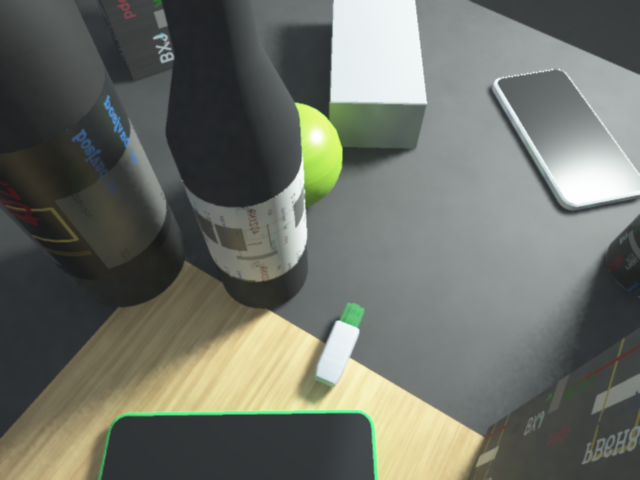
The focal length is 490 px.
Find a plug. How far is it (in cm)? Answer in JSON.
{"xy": [339, 346], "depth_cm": 29.4}
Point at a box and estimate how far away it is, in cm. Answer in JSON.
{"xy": [376, 74], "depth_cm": 37.0}
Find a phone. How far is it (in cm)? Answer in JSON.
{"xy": [567, 140], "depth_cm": 38.8}
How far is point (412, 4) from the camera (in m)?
0.416
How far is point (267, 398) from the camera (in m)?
0.290
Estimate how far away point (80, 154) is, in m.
0.212
